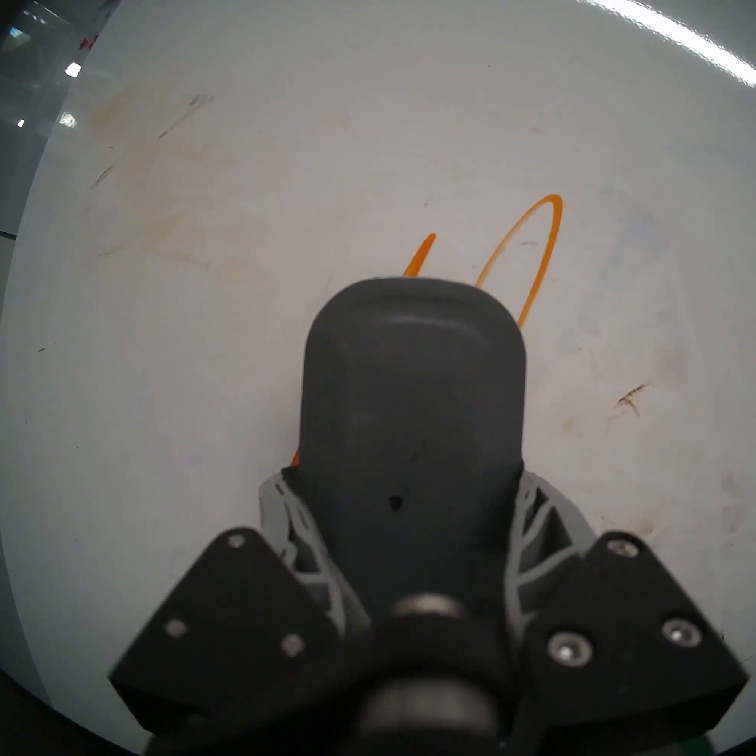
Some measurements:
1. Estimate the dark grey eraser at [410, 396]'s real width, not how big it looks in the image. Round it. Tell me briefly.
To grasp the dark grey eraser at [410, 396], the gripper must open about 6 centimetres.
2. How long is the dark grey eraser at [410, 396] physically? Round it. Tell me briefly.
The physical length of the dark grey eraser at [410, 396] comes to roughly 9 centimetres.
